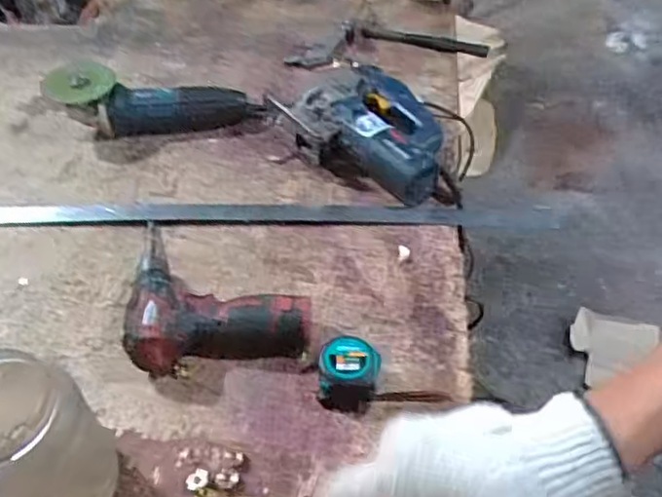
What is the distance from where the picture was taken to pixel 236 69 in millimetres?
1092

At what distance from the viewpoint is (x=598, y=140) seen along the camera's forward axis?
1.958 m

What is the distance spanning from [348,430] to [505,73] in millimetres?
1729

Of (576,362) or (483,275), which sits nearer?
(576,362)

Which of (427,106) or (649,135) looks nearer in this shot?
(427,106)

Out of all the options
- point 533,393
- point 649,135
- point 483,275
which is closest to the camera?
point 533,393

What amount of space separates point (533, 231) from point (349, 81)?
1.004m

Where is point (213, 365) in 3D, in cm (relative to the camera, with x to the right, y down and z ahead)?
(-12.3, 12.3, 70.9)

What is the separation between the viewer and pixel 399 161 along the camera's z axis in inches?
33.22

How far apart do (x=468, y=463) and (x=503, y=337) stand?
4.194 feet

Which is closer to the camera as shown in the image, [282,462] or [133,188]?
[282,462]

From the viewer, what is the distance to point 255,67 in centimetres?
109.8

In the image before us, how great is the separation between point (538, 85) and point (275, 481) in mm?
1787

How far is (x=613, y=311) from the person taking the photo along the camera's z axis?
157.6 cm

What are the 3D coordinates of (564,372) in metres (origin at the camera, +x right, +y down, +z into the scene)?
(0.507, 0.270, 1.471)

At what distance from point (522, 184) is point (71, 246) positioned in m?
1.373

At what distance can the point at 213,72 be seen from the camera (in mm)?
1084

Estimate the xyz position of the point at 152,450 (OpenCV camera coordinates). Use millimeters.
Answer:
(-172, 194, 651)

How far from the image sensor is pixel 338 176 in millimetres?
898

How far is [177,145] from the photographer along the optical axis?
957 mm

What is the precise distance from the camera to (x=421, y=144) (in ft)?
2.836

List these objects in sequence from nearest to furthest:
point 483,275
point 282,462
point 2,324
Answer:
1. point 282,462
2. point 2,324
3. point 483,275

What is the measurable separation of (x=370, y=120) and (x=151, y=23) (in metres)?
0.539
